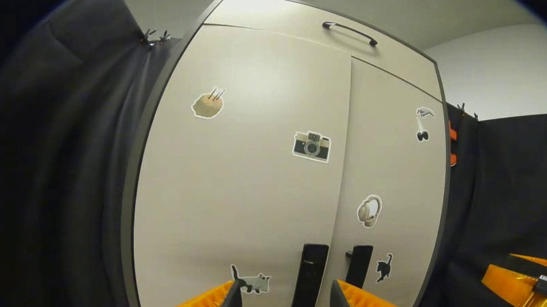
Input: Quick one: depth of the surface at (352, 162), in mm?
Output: I'd estimate 261 millimetres.
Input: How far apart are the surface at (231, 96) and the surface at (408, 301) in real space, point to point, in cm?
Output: approx 45.1 centimetres
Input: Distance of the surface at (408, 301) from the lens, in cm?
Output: The surface at (408, 301) sits about 23.1 centimetres away.
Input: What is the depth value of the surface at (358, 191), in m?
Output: It's roughly 0.253 metres from the lens.
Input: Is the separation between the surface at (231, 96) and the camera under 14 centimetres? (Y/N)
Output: N
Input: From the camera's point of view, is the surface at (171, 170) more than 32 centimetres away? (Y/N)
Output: N
